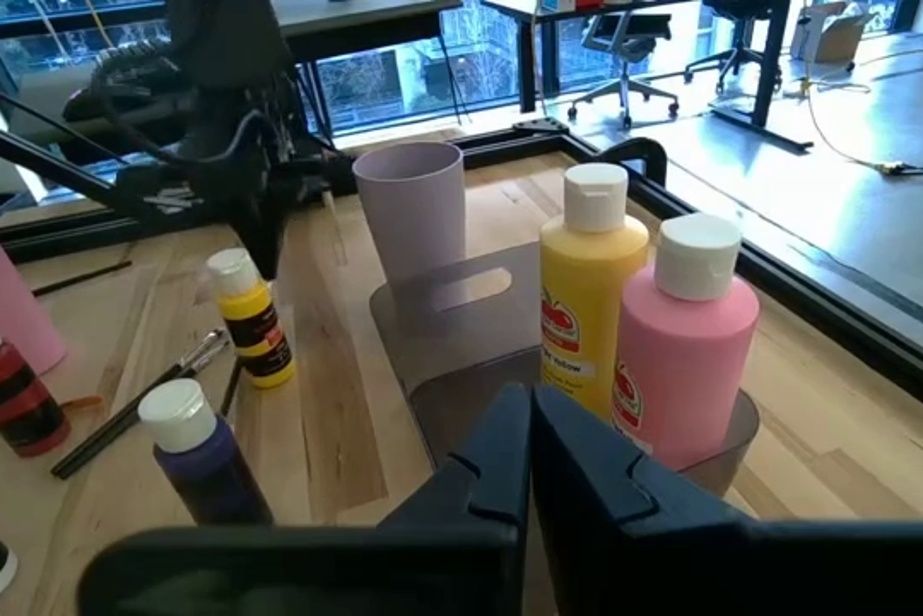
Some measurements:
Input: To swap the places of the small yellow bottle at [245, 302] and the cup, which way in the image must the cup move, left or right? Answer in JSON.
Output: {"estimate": "left"}
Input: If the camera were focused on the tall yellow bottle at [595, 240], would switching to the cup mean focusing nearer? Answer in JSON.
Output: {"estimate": "no"}
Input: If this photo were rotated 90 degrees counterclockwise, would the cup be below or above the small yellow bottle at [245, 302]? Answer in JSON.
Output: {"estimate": "above"}
